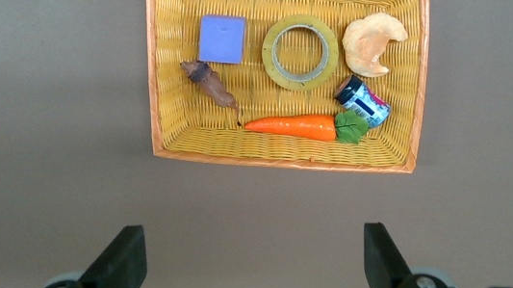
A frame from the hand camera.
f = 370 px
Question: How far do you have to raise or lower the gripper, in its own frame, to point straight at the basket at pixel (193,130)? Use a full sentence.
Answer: In the end effector's frame, the vertical correction needed to align with the basket at pixel (193,130) is 4.6 cm down.

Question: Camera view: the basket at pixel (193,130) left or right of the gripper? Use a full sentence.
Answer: For alignment with the basket at pixel (193,130), the direction of travel is left.

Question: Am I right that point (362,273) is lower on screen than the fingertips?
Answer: Yes.

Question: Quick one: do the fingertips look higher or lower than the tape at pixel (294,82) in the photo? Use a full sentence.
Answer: In the photo, the fingertips appear lower than the tape at pixel (294,82).

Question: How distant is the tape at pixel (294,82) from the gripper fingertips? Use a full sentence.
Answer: The gap between the jaw tips and the tape at pixel (294,82) is about 41.7 cm.

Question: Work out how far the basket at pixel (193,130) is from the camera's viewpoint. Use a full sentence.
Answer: The distance from the camera to the basket at pixel (193,130) is 58.5 cm.

